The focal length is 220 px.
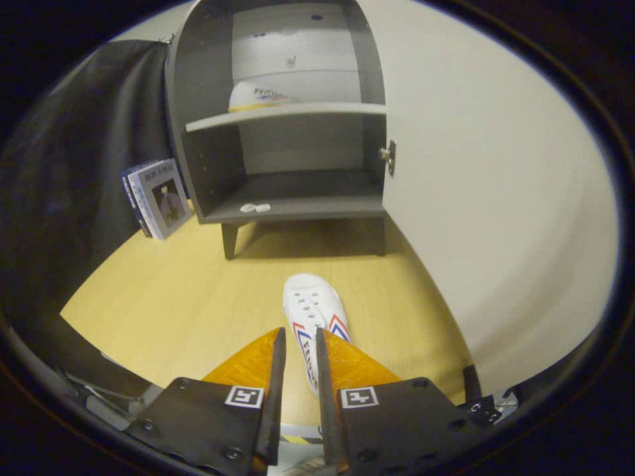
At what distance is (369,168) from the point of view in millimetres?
538

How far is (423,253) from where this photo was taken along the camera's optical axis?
0.242 m

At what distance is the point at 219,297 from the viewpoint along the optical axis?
366mm

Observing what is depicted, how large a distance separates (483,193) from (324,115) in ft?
1.711

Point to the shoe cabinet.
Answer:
(282, 119)

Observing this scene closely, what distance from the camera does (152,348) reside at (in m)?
0.246

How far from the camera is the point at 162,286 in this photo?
0.383 meters

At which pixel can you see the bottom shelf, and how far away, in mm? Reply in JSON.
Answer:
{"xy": [302, 205], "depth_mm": 394}

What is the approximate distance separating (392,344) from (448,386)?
131 millimetres

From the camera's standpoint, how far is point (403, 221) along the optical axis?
29.4 centimetres

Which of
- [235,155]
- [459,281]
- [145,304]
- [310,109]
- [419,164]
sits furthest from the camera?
[235,155]

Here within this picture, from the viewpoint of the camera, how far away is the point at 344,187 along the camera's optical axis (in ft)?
1.530

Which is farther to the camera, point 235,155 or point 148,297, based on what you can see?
point 235,155

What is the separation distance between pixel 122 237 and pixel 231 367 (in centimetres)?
81.0

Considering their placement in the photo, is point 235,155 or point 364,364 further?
point 235,155

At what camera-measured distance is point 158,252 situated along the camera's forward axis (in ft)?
1.617

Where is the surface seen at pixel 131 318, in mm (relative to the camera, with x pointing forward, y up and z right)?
(293, -187, -383)

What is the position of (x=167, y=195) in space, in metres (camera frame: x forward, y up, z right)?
(0.545, 0.159, -0.464)

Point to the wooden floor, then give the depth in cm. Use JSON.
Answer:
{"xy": [176, 305], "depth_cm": 34.3}

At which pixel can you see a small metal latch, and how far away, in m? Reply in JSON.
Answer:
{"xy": [388, 156], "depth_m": 0.306}

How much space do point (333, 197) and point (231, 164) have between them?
28.6cm

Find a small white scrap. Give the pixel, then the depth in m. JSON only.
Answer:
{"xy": [251, 207], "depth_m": 0.393}
